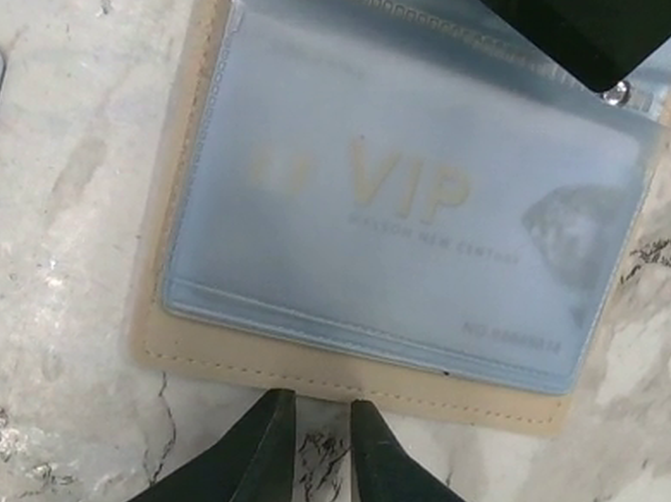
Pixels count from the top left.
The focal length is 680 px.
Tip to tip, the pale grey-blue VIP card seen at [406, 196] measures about 0.100 m.
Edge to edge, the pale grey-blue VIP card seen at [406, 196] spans 0.069 m.
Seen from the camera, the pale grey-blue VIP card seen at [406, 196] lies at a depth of 0.142 m.
